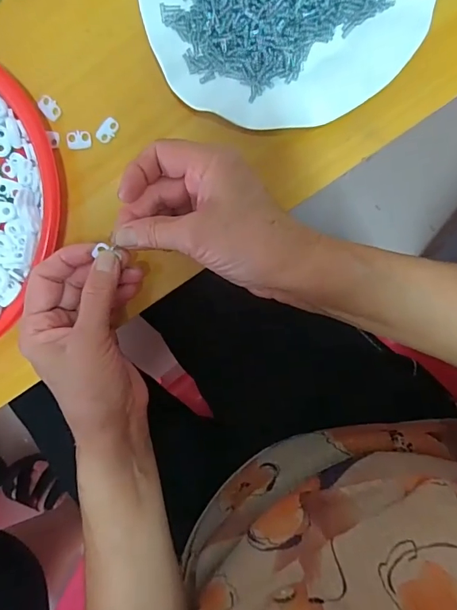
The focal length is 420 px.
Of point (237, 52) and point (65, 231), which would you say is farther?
point (65, 231)

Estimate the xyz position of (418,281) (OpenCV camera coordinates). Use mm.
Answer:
(103, -13, 239)

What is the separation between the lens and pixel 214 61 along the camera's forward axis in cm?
27.4

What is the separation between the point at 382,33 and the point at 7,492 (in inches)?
37.26

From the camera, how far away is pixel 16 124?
0.919 ft

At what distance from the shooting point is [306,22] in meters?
0.272

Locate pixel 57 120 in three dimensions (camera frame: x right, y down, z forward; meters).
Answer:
(-0.126, -0.136, 0.294)

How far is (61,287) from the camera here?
27.1 cm

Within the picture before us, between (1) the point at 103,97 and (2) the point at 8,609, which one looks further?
(2) the point at 8,609

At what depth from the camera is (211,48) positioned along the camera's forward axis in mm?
272

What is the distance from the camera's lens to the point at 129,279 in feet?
0.911

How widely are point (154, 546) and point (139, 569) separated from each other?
0.052 feet

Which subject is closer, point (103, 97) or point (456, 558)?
point (456, 558)

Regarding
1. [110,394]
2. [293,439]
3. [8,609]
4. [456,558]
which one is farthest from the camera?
[8,609]

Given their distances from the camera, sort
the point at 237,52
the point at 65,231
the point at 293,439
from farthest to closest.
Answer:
the point at 293,439, the point at 65,231, the point at 237,52

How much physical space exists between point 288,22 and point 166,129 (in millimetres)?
105

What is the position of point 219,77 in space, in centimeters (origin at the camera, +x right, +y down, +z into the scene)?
(-0.7, -15.3, 27.6)

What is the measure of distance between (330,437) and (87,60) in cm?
35.4

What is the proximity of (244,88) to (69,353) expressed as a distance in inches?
8.11

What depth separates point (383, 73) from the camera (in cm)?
26.9

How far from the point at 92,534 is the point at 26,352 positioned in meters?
0.124

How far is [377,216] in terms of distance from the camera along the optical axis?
2.617 ft

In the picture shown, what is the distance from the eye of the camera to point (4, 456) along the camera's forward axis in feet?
2.737
